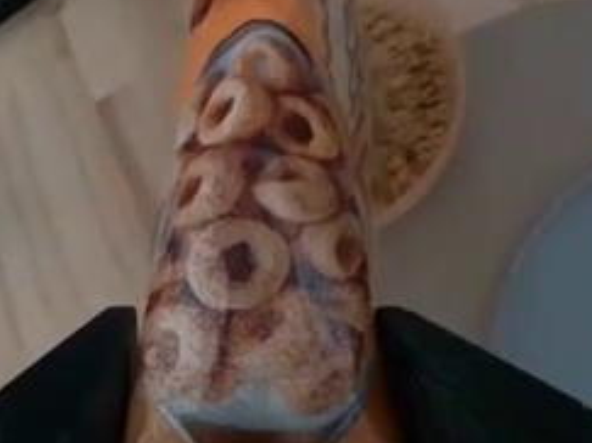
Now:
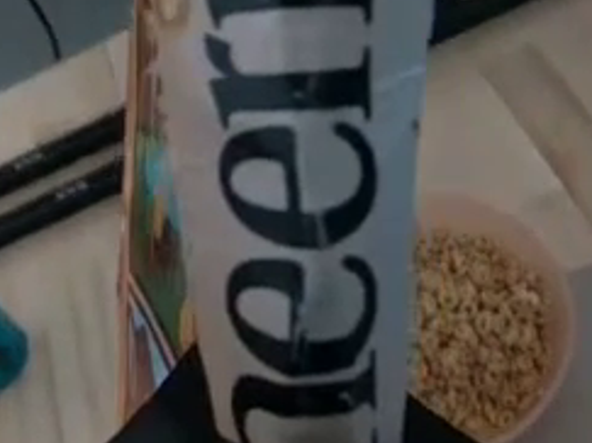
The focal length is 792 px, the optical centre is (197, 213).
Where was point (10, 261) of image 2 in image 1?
out of view
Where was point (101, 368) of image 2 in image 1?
[26, 189]
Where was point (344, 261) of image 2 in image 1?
moved
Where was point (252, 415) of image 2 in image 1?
on the gripper
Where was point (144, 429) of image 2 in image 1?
on the gripper
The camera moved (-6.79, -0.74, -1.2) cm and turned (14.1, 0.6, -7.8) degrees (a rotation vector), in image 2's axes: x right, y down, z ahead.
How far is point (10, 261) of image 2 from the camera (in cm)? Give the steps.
In image 1: out of view, so can't triangulate
Depth by eye ≈ 66.9 cm
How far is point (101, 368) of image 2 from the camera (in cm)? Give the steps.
In image 1: (26, 189)
Lens distortion: small
With the camera's turn undone = (26, 189) rotated by (-14.1, -0.6, 7.8) degrees = (5, 362)
Shift in x = 5 - 101 = -96 px
Pixels from centre = 5 - 197 = -192 px
Depth = (focal length * move right - pixels from centre * move ahead) / shift = (792 * (-6.79) - (-192) * (-1.2)) / (-96) = (-5377.68 - 230.4) / (-96) = -5608.08 / (-96) = 58.4 cm
